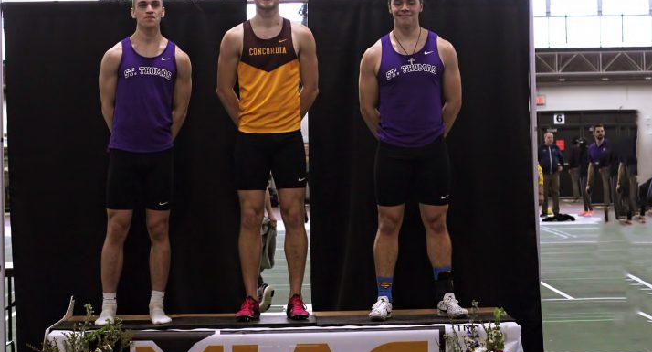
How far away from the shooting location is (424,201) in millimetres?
6201

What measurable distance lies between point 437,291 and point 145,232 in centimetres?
187

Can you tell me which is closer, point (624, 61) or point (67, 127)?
point (67, 127)

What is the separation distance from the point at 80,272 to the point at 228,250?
94 centimetres

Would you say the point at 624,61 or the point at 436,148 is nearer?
the point at 436,148

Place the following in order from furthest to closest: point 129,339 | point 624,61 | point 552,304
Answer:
point 624,61
point 552,304
point 129,339

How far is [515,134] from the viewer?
252 inches

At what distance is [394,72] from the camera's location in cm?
606

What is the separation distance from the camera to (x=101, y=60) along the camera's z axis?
6195mm

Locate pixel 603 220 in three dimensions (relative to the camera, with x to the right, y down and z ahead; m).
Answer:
(6.22, 1.01, 22.74)

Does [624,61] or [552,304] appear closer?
[552,304]

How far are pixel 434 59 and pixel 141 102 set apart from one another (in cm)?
177

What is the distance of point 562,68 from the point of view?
30.0 m

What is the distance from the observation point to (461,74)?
639 cm

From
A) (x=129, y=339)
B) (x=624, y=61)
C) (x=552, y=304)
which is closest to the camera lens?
(x=129, y=339)

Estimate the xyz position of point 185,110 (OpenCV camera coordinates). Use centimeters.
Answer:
(-85, -40, 614)

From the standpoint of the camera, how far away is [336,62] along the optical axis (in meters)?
6.37

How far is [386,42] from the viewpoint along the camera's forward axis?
20.1 feet

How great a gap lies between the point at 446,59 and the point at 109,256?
2369 mm

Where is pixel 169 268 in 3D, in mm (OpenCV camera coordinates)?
(-979, 576, 6274)

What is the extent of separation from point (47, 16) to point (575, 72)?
83.6ft

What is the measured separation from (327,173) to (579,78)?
27.1 m

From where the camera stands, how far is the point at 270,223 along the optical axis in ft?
22.9
